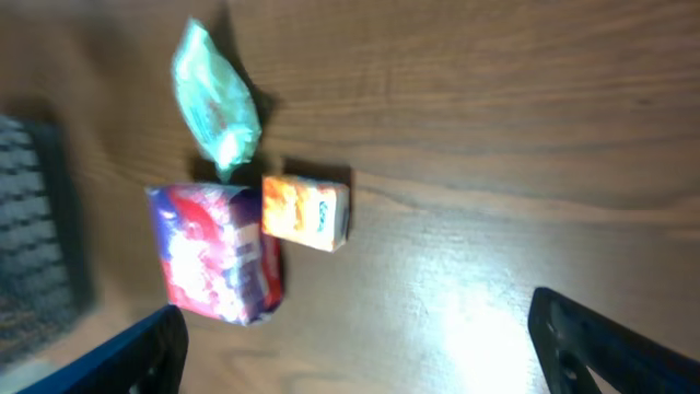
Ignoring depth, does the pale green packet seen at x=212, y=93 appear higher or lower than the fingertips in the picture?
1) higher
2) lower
1
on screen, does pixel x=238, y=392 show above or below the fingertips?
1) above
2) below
2
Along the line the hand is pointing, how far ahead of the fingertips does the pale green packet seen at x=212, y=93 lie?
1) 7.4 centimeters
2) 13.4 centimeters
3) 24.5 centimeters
3
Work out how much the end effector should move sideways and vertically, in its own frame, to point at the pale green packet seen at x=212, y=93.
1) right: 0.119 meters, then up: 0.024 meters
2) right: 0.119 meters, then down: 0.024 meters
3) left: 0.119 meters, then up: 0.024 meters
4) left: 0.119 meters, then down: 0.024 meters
3
